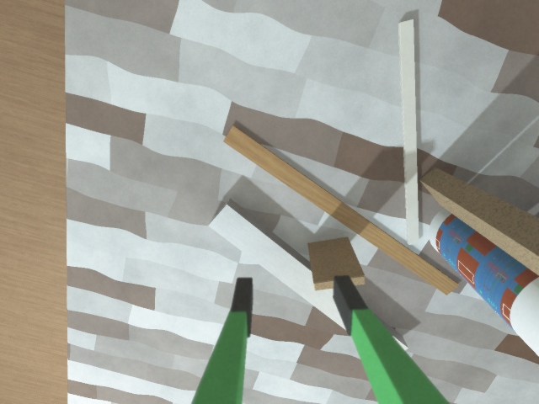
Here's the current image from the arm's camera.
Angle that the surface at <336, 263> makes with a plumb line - 0 deg
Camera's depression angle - 69 deg
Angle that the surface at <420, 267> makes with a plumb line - 90 deg
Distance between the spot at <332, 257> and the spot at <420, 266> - 11.0 cm
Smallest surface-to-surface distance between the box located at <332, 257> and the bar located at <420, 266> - 0.9 cm
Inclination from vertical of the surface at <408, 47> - 90 deg
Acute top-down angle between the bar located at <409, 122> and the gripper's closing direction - 79 deg
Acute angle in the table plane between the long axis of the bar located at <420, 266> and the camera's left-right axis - 35 deg
